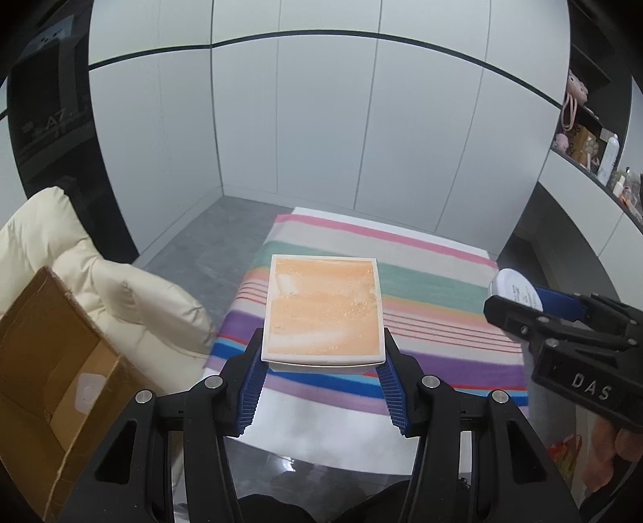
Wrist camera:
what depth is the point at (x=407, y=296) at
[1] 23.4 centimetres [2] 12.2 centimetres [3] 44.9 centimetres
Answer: 3
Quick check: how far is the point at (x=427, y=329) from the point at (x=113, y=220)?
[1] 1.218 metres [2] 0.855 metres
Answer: 1
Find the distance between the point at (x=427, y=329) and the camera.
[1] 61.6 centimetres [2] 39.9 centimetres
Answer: 2
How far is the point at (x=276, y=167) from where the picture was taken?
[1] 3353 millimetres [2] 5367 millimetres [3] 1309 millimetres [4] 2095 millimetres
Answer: 3
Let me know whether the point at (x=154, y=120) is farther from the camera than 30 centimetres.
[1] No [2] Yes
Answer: 2
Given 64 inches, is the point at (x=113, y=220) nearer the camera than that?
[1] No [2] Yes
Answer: 2
